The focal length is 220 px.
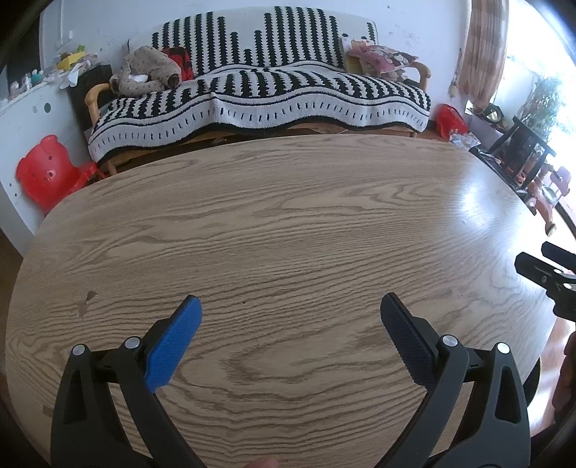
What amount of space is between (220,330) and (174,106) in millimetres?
835

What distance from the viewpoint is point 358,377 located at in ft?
0.48

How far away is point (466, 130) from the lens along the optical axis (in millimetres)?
1504

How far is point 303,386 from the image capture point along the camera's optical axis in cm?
14.3

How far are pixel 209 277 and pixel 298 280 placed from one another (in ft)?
0.29

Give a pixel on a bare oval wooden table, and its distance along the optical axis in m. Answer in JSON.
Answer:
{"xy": [281, 223], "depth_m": 0.255}

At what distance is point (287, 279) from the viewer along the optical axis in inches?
8.19

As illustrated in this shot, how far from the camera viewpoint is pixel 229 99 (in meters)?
0.69

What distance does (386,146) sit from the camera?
15.90 inches

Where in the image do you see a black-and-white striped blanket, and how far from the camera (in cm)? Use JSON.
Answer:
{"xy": [259, 97], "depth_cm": 71.4}

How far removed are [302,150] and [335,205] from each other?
14.8 cm

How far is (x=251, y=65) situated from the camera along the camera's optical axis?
96.8cm

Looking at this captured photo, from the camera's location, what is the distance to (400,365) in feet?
0.49

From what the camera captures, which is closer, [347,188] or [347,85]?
[347,188]

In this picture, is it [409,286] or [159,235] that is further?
[159,235]

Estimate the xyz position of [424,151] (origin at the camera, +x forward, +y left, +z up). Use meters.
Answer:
(0.412, -0.308, 0.188)

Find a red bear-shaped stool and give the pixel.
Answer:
[47,173]

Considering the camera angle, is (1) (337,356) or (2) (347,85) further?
(2) (347,85)

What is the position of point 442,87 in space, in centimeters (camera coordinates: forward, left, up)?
(142.4, -152.1, 144.1)

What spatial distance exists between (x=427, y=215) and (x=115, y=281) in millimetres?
414
